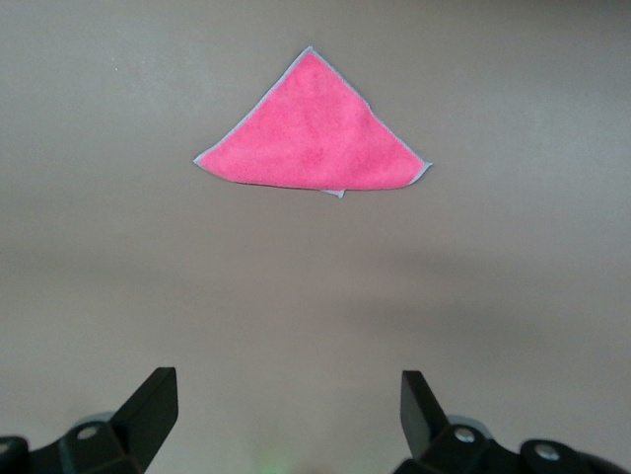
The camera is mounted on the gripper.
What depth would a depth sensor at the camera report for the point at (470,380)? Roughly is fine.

0.63 m

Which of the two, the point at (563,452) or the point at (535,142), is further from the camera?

the point at (535,142)

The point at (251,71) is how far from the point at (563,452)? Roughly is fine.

0.54 m

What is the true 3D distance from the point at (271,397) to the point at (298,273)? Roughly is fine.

0.22 m

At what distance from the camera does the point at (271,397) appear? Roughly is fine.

0.63 m

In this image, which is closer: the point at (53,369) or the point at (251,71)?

the point at (251,71)

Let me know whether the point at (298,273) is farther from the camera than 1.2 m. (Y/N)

N

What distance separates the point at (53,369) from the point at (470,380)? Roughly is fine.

0.69 m

